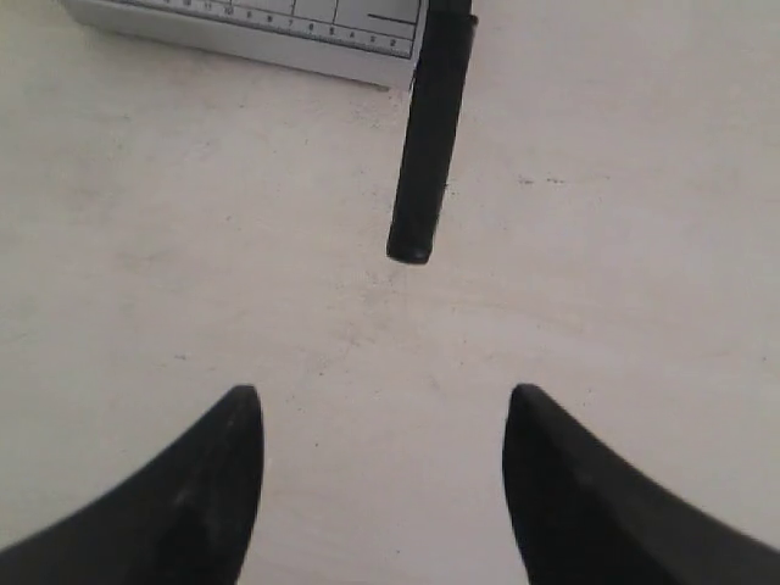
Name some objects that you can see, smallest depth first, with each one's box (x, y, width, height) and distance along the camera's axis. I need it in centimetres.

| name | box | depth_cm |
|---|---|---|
| black handle | [386, 2, 92, 262] | 24.5 |
| white measuring scale | [62, 0, 366, 88] | 29.1 |

